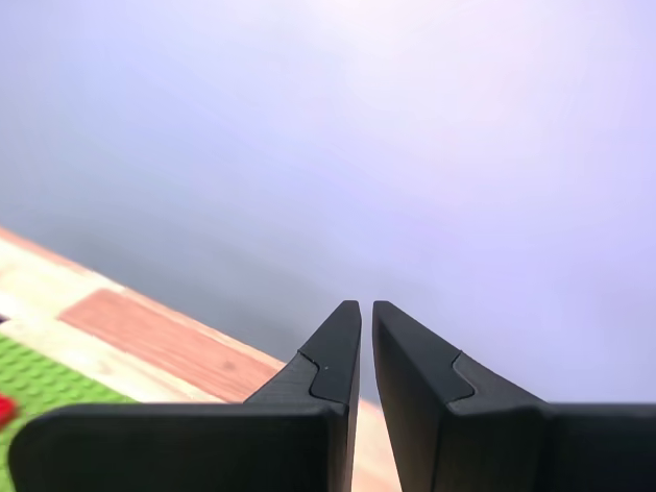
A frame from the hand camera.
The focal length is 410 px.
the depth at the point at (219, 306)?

It's 123.7 centimetres away.

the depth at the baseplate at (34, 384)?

It's 41.8 centimetres away.

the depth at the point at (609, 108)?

It's 76.5 centimetres away.

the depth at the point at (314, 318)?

It's 115.7 centimetres away.

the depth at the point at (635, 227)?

It's 83.0 centimetres away.

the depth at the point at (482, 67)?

It's 79.9 centimetres away.

